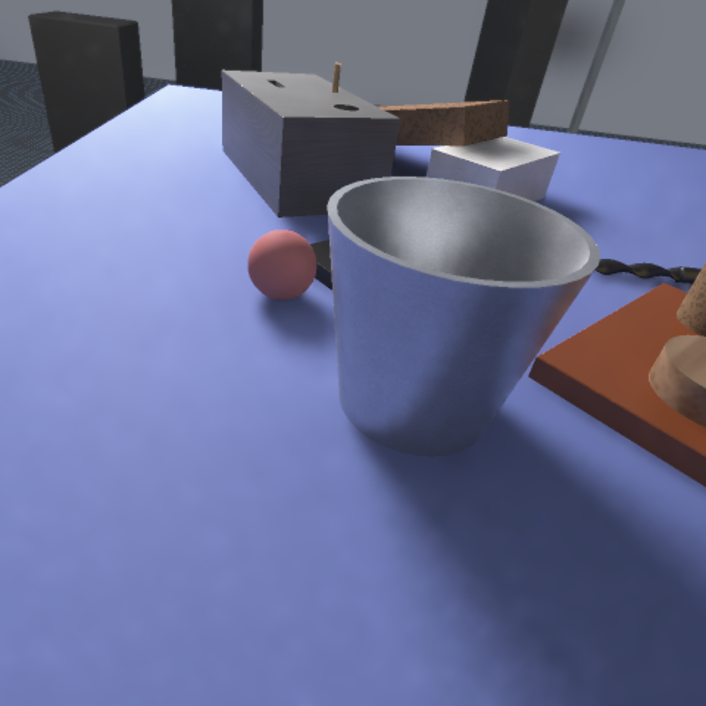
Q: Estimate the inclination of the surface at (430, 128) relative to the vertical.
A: 0°
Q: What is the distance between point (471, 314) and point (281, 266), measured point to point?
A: 12.0 cm
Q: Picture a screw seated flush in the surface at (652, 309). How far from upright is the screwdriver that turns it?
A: 0°
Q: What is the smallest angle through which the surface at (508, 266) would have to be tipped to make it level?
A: 80°
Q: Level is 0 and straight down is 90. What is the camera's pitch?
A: 35°
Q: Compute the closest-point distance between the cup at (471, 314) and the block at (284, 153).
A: 14.5 cm
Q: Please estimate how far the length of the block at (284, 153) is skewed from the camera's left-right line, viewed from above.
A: 65°
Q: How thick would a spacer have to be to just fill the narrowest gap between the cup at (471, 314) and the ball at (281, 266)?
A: 4.4 cm
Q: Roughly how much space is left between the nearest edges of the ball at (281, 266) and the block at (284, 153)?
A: 8.4 cm
